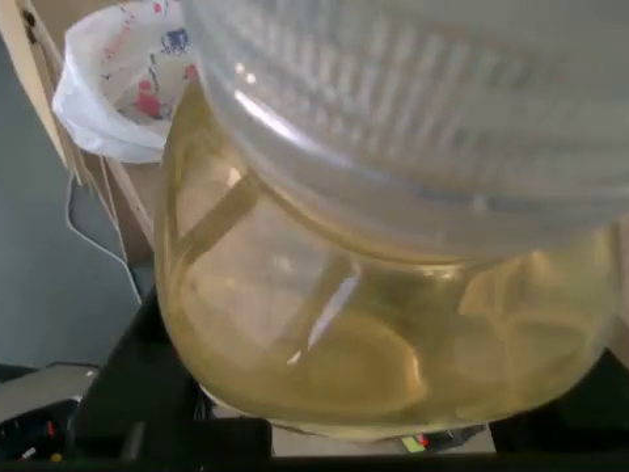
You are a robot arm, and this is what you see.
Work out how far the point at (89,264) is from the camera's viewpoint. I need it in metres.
1.218 m.
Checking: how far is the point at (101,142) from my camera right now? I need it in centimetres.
52.5 cm.
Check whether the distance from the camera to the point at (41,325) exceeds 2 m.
No.
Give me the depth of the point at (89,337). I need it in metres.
1.106 m.
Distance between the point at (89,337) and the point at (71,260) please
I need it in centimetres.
25.2 cm.
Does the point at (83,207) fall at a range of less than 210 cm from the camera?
Yes.
